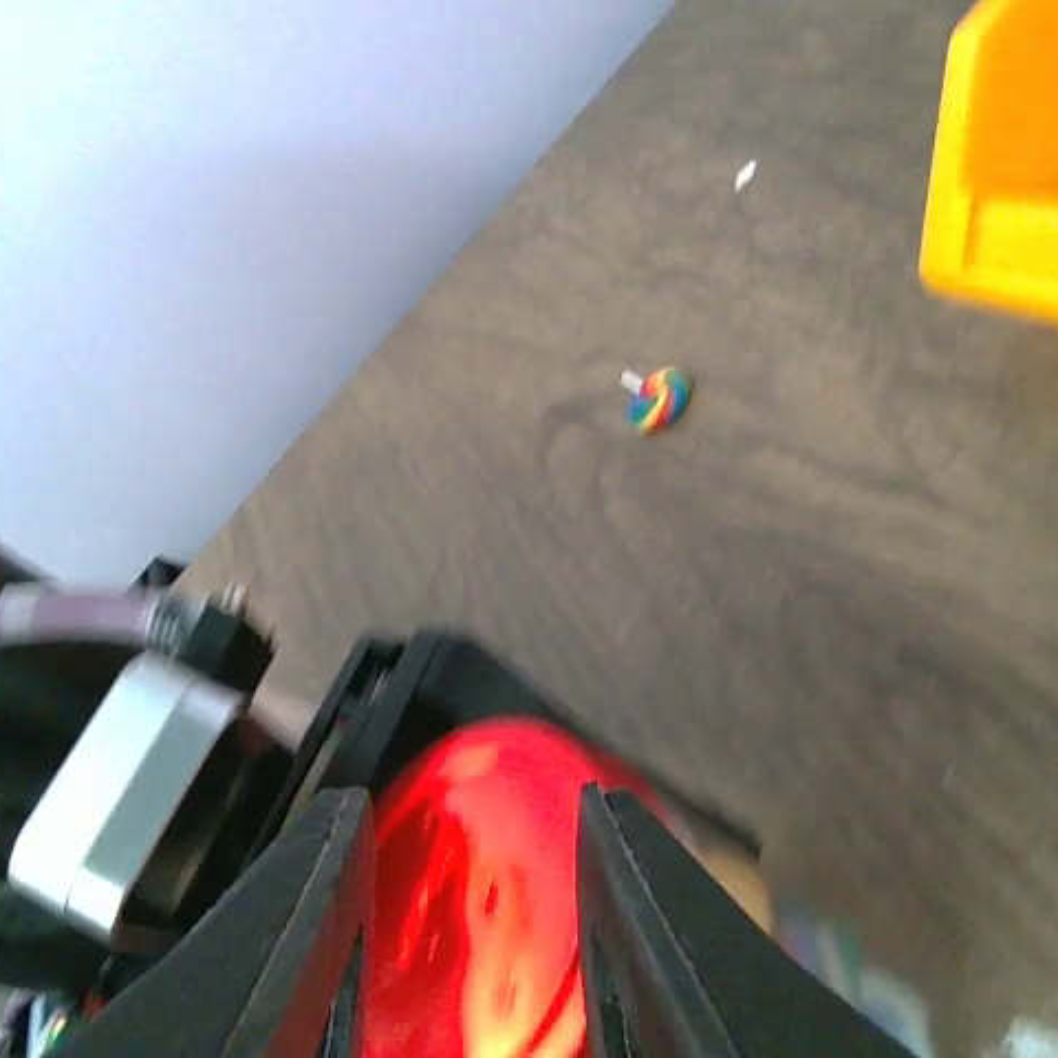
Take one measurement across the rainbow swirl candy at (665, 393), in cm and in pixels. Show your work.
Physical size ≈ 2.9 cm
Endpoints: (633, 426), (686, 373)
Size in pixels = √((686 − 633)² + (426 − 373)²) = 75 px
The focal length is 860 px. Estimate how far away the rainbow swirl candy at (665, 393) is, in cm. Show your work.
Depth = focal length × physical size / size in pixels = 860 × 2.9 / 75 = 33.3 cm
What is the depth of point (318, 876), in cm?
7.2
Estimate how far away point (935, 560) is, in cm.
23.8
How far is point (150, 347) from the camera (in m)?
0.591
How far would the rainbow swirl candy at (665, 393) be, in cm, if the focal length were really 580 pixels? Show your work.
Depth = focal length × physical size / size in pixels = 580 × 2.9 / 75 = 22.4 cm
